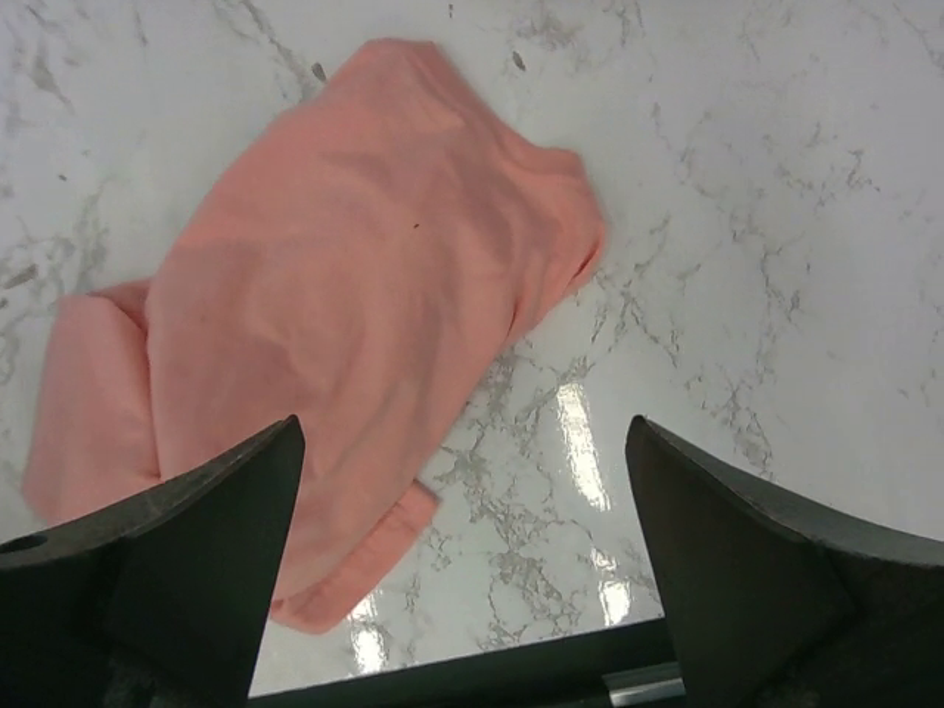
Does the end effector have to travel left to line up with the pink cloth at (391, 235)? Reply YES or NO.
YES

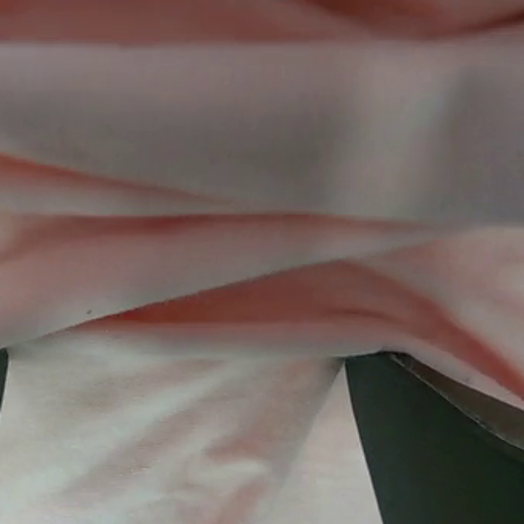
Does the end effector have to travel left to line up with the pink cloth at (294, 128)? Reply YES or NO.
NO

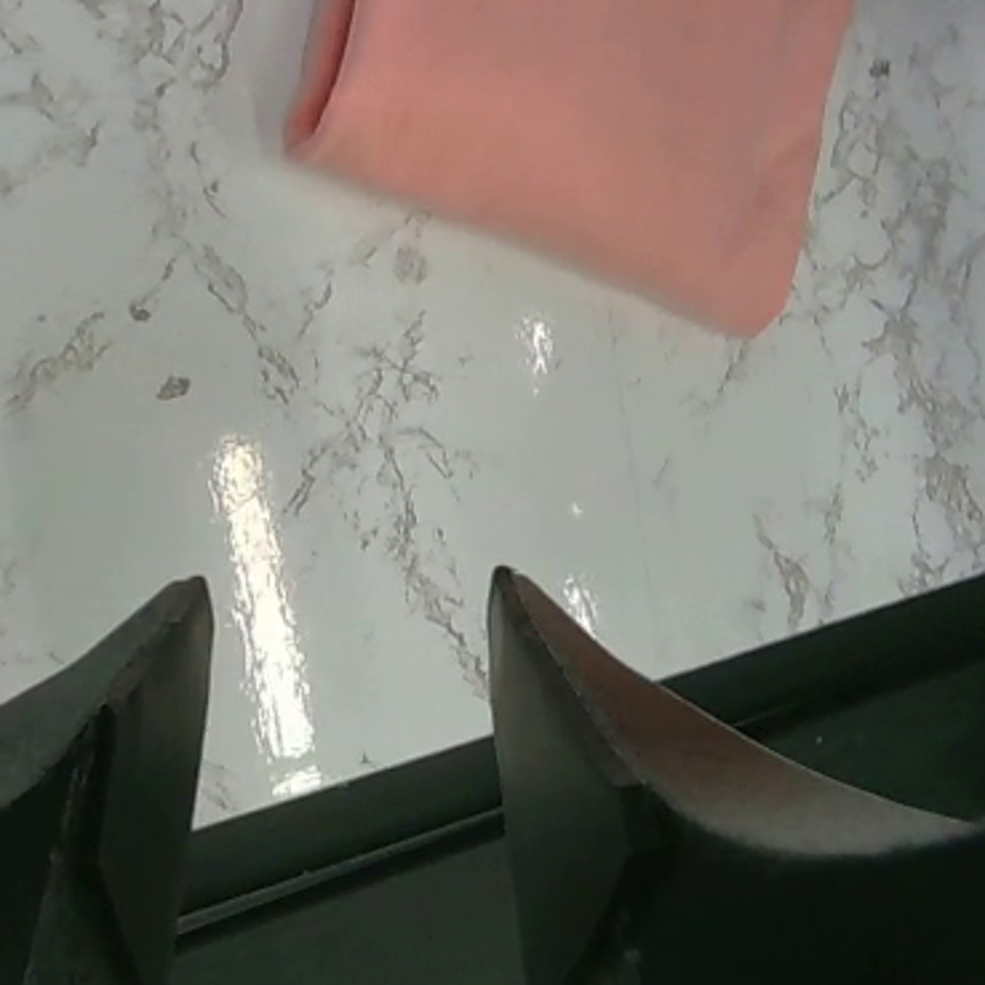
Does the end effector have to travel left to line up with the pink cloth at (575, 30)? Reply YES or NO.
NO

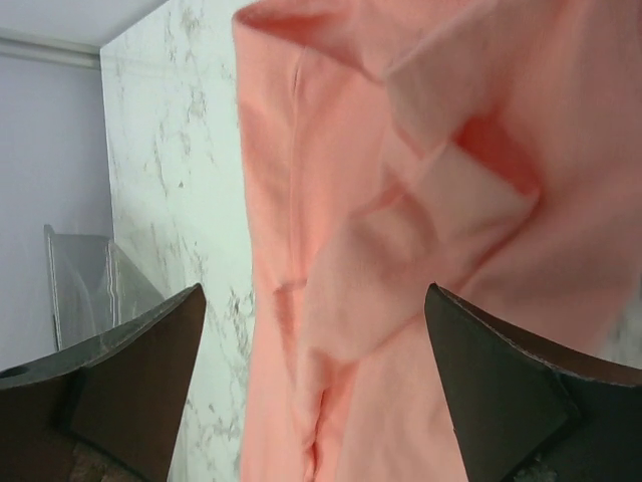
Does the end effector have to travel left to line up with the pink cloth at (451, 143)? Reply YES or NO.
NO

